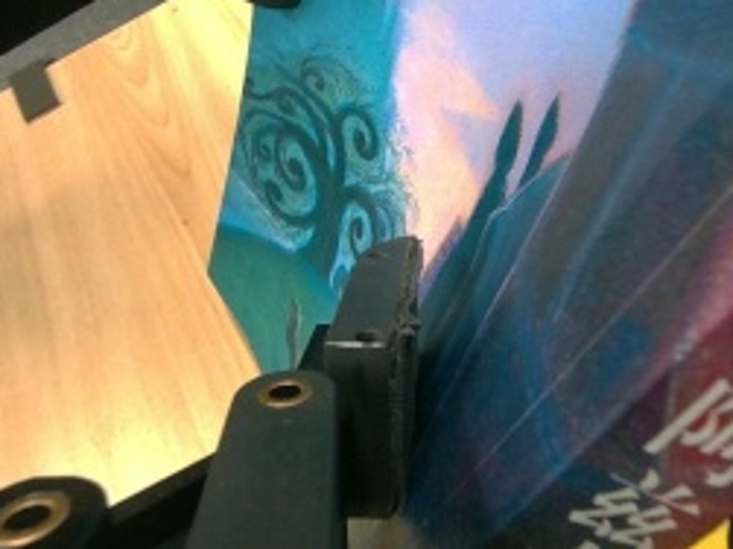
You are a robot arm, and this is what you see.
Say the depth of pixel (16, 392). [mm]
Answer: ~283 millimeters
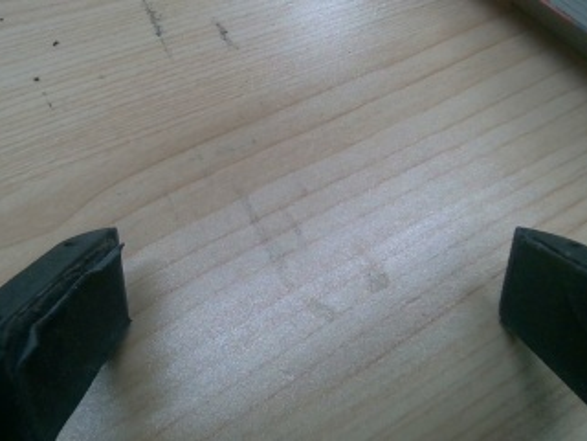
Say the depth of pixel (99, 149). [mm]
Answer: ~118 millimeters
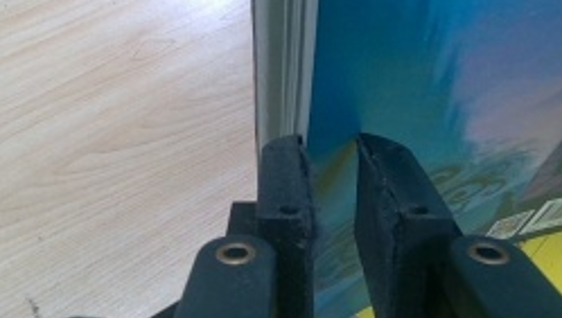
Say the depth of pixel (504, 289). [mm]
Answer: ~63 millimeters
